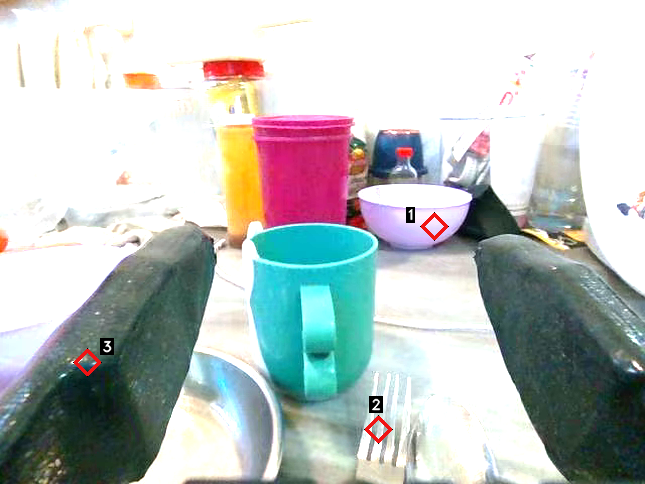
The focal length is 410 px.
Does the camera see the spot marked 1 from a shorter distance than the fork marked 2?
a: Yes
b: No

b

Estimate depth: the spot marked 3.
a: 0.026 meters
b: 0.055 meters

b

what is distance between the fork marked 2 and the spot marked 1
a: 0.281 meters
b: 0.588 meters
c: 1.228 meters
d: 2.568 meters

a

